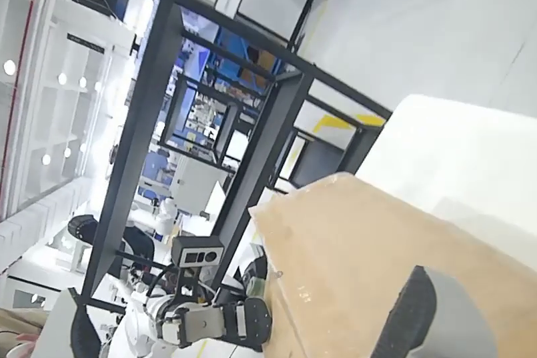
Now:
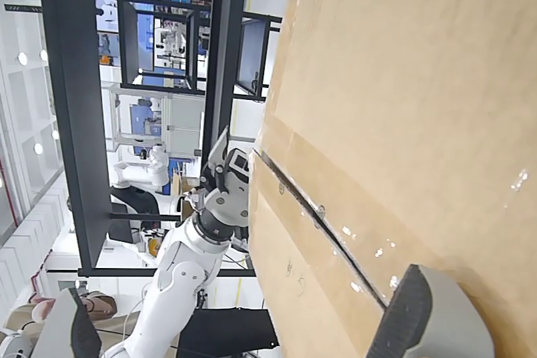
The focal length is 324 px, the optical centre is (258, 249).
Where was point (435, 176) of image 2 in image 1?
hidden
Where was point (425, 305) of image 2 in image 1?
on the gripper
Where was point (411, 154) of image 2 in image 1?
hidden
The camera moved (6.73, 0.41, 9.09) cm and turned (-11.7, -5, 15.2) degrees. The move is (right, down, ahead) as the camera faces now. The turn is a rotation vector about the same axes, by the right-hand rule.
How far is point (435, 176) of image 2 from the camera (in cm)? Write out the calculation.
Match in image 1: hidden, so can't triangulate
Estimated depth: about 10.0 cm
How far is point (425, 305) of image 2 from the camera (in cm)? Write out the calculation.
Match in image 1: it moves with the camera, so can't triangulate
Estimated depth: about 7.9 cm
